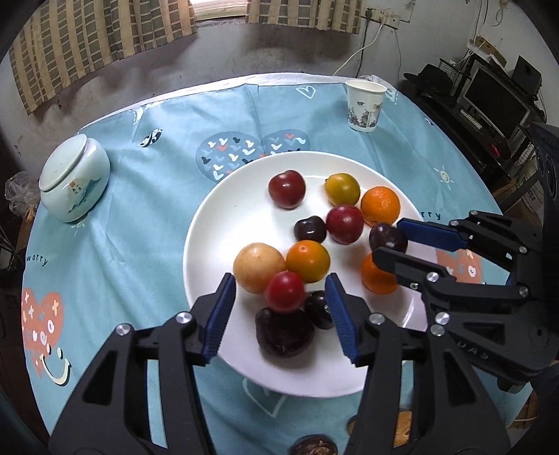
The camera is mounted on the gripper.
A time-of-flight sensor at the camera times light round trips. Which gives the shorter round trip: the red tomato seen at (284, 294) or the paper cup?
The red tomato.
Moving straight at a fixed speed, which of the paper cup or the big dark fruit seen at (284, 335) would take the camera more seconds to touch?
The paper cup.
